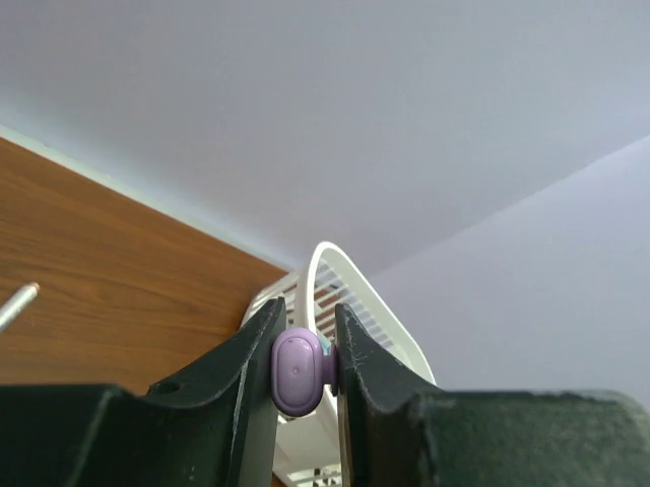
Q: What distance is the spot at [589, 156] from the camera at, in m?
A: 0.795
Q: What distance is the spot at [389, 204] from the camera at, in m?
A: 0.768
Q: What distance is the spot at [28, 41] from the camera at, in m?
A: 0.382
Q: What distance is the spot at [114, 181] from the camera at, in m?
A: 0.532
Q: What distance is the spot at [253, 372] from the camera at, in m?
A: 0.085
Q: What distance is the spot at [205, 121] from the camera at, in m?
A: 0.507
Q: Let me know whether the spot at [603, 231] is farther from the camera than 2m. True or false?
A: False.
